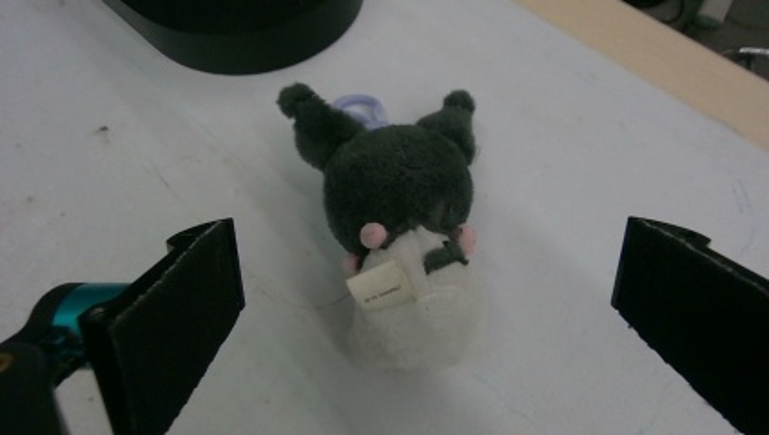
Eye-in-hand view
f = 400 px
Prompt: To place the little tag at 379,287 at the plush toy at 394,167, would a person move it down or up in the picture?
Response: up

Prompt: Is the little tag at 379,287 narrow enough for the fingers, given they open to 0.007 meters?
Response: no

